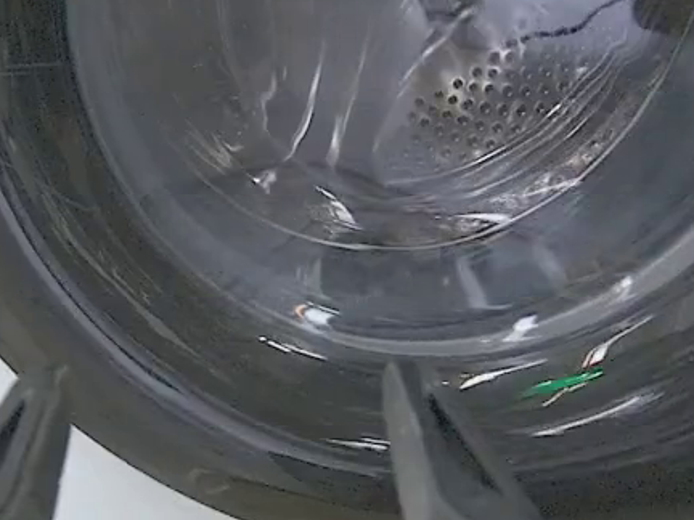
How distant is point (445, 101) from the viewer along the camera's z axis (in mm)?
396

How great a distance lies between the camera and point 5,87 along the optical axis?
33.6 centimetres

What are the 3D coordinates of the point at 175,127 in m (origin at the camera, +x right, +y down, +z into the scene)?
(-0.085, -0.065, 0.387)

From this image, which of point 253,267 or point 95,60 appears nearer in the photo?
point 95,60

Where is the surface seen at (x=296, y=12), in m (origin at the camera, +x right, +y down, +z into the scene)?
(-0.025, -0.115, 0.379)

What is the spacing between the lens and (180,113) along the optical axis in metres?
0.386

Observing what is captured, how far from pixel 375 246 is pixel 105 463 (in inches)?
8.13

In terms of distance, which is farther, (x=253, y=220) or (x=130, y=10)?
(x=253, y=220)

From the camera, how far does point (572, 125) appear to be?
1.306ft

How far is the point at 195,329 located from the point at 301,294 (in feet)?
0.208

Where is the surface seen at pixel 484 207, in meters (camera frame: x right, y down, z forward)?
(0.068, -0.025, 0.416)

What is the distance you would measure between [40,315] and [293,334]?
0.422ft

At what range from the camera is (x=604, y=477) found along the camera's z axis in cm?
38.1

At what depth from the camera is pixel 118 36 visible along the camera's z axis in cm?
36.0

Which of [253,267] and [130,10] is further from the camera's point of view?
[253,267]

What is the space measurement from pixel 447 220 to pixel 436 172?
26mm

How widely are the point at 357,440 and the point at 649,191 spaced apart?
18.4 cm

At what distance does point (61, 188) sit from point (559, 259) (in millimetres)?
247

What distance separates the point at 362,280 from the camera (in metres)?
0.425

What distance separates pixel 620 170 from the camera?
1.312 ft

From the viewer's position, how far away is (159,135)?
0.385 metres
